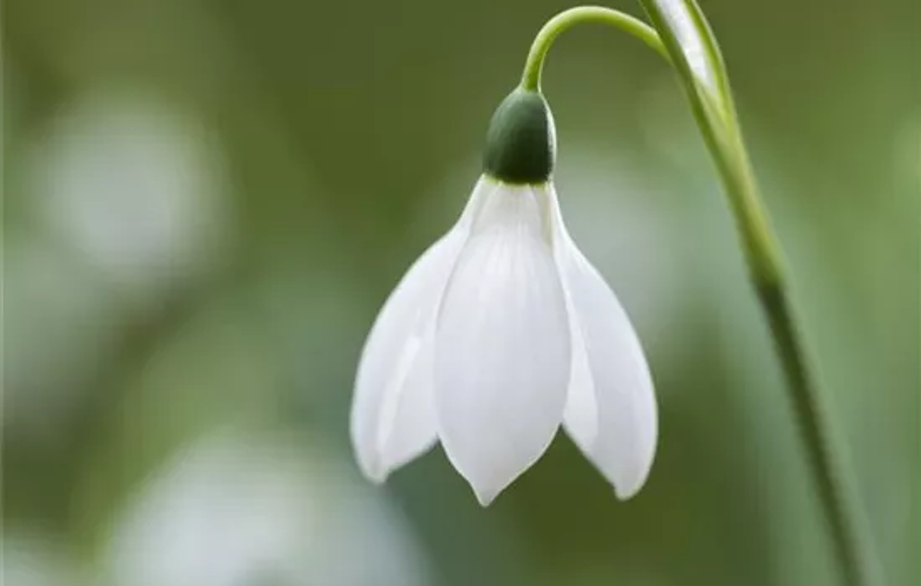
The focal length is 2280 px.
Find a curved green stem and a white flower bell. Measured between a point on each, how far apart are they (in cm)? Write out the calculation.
Curved green stem: pixel (578, 19), depth ≈ 17.2 cm
White flower bell: pixel (506, 339), depth ≈ 16.9 cm
Gap in the image plane ≈ 2.5 cm
Depth gap = 17.2 - 16.9 = 0.3 cm
Distance = sqrt(gap in the image plane^2 + depth gap^2) = sqrt(2.5^2 + 0.3^2) = 2.5 cm
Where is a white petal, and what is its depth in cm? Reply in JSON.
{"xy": [503, 344], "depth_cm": 16.9}
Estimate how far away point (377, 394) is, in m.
0.184
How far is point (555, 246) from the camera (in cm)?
17.7
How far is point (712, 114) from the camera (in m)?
0.167
